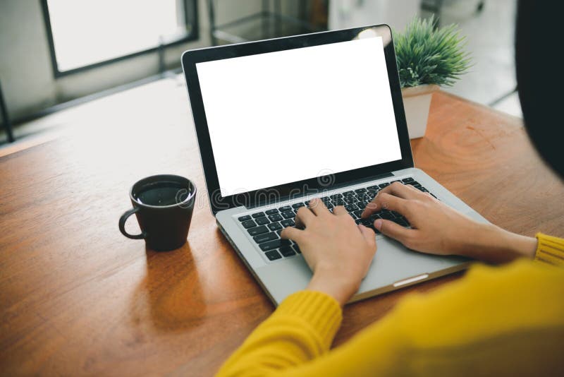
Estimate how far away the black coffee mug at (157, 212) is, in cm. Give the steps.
Endpoints: (119, 218), (192, 218)
Actual size ~ 10.8 cm
Size in pixels = 192 - 119 = 73 px
Focal length ~ 490 px
Depth = focal length * actual size / size in pixels = 490 * 10.8 / 73 = 72.5 cm
